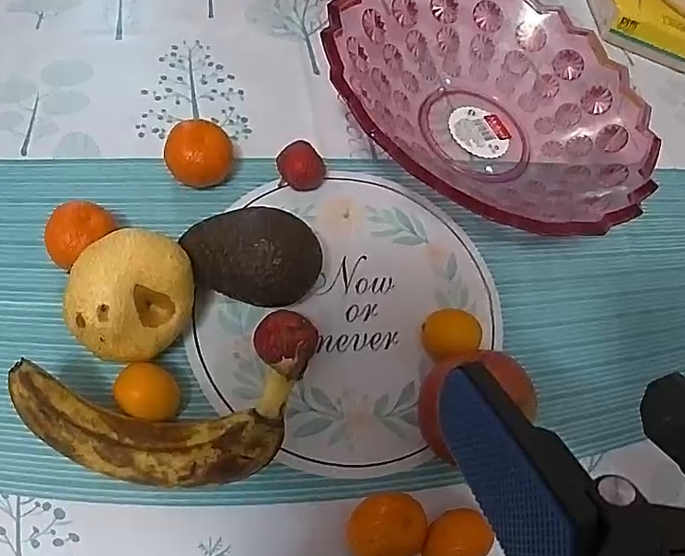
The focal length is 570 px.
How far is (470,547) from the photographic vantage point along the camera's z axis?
26.5 cm

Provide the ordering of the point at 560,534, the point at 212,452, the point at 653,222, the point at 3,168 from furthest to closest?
the point at 653,222 → the point at 3,168 → the point at 212,452 → the point at 560,534

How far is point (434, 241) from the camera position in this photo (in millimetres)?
386

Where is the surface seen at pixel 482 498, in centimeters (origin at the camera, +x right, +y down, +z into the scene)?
(2.9, 4.2, 10.2)

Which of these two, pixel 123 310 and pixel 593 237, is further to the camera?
pixel 593 237

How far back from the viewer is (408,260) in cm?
37.4

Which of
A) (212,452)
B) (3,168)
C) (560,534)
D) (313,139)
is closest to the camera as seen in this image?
(560,534)

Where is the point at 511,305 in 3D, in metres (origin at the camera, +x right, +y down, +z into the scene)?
(0.116, 0.020, 0.376)

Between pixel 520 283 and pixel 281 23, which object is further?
pixel 281 23

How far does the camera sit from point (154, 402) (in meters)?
0.271

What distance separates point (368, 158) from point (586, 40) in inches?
9.41

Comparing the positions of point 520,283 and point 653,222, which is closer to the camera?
point 520,283

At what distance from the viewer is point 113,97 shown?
387mm

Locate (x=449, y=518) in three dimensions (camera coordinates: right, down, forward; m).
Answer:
(0.061, 0.125, 0.275)

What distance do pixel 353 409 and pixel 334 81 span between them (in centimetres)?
19.8

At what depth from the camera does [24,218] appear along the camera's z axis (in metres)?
0.326

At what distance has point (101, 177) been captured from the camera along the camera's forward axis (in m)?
0.353

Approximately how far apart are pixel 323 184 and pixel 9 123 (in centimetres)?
23.9

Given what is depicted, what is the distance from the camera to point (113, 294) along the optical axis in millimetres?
257

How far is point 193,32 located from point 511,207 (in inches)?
11.74

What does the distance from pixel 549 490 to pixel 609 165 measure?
382 mm

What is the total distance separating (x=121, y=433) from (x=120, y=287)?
7.2 cm

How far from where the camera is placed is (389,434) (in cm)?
31.8
